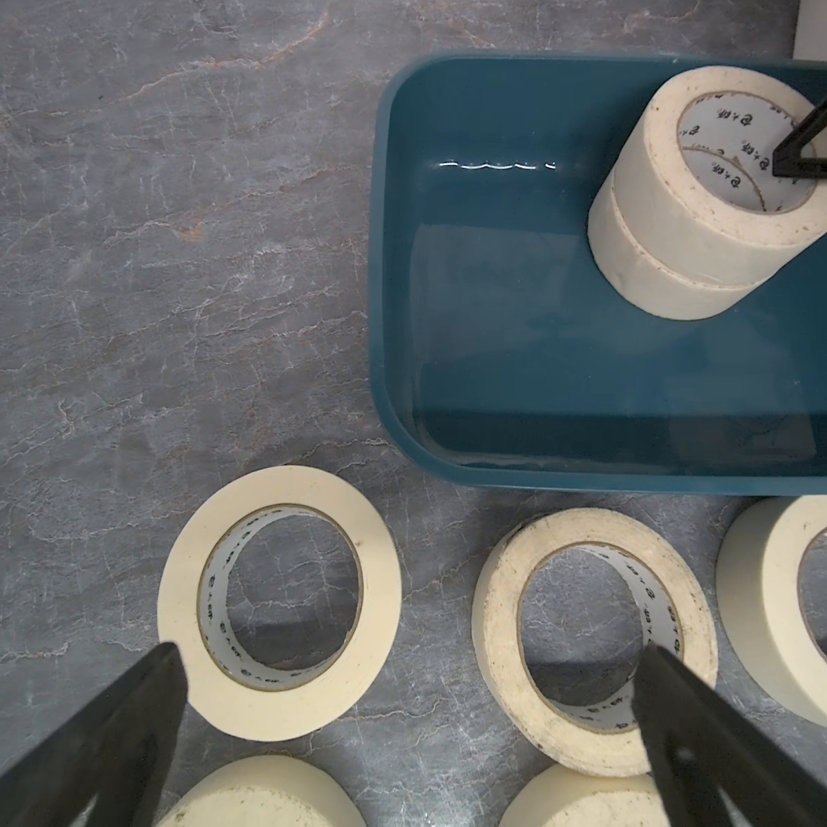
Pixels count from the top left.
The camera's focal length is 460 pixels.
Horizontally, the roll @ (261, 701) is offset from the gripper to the left.
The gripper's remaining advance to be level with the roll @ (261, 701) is 6.8 centimeters.
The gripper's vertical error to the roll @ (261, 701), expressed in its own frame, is 11.7 centimeters down.
